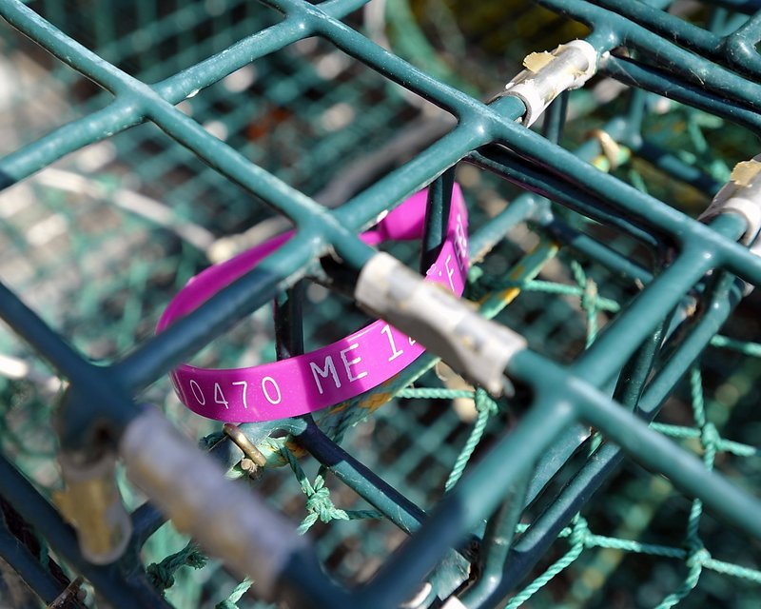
Q1. Please compute the straight-line distance between the vertical wire bar near (437,217) and the plastic cable tie near (327,361). Answer in a sentence.
A1. The distance is about 38 mm.

Q2. What would a ruler say the plastic cable tie near (327,361) is, lengthwise? Tell me briefly.
A2. Maybe 62 mm.

